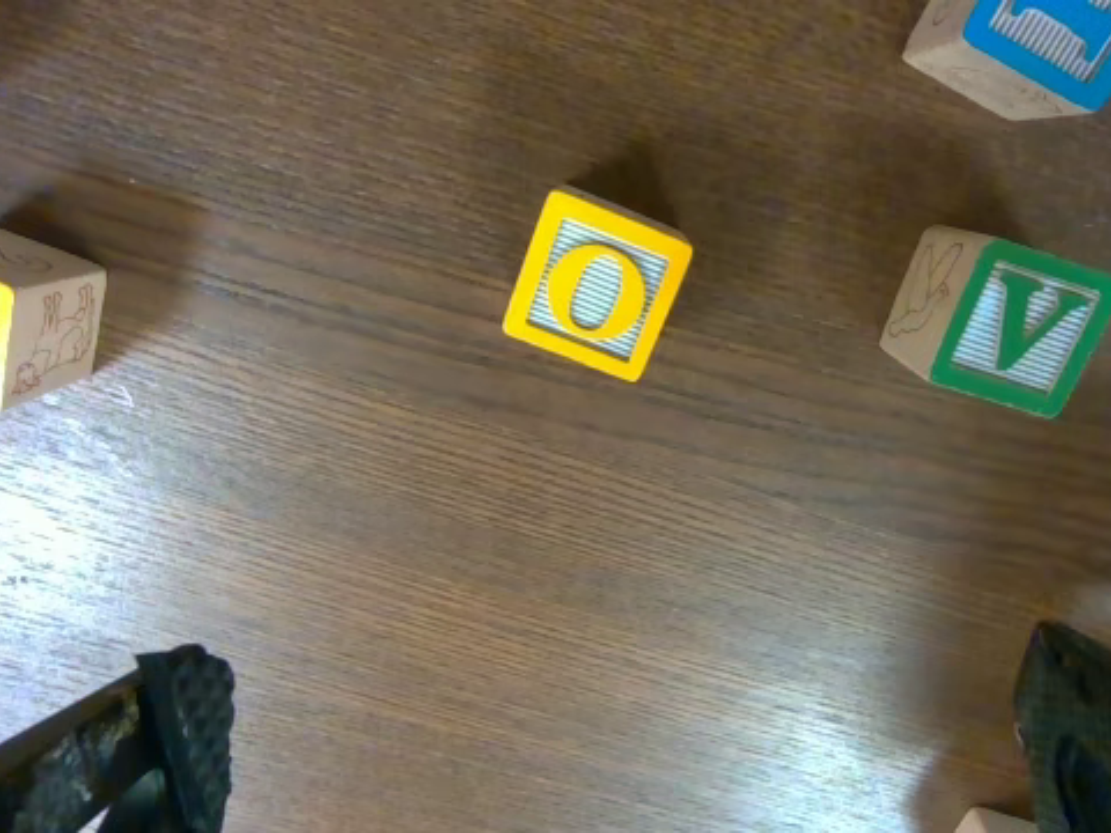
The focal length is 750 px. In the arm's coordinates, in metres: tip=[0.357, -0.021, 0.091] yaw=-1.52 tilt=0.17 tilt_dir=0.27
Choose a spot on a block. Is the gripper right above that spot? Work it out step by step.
Block: at (1003, 311)
Going straight down, the gripper lands at: (610, 436)
Offset right in the image ≈ 0.078 m
Offset up in the image ≈ 0.038 m
Image right, in the arm's axes = (cos(yaw), sin(yaw)) = (cos(-1.52), sin(-1.52)) = (0.051, -0.999)
Image up, in the arm's axes = (-sin(yaw), cos(yaw)) = (0.999, 0.051)
Move = offset right · image right + offset up · image up = 0.078 · (0.051, -0.999) + 0.038 · (0.999, 0.051) = (0.042, -0.076) m
Target = tip + move = (0.357, -0.021) + (0.042, -0.076) = (0.399, -0.097) m
Distance to move = √(0.042² + (-0.076)²) = 0.087 m
Lined up (within 0.02 m)? 0.087 ≥ 0.02, so no
